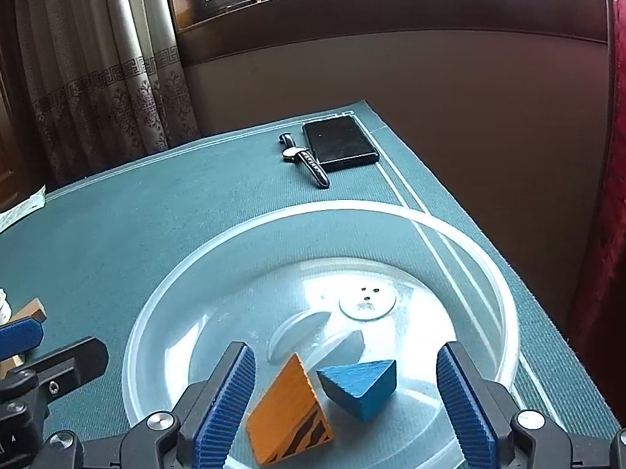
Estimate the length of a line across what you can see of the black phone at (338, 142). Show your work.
True span ≈ 7.3 cm
Endpoints: (310, 149), (367, 137)
Apparent span = √((367 - 310)² + (149 - 137)²) = 58 px
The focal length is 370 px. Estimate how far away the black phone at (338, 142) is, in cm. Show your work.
Distance = focal length · true span / apparent span = 370 · 7.3 / 58 = 46.6 cm
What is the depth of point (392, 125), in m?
0.725
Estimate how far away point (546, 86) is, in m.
0.541
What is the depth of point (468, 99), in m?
0.626
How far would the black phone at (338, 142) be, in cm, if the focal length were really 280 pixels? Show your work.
Distance = focal length · true span / apparent span = 280 · 7.3 / 58 = 35.2 cm
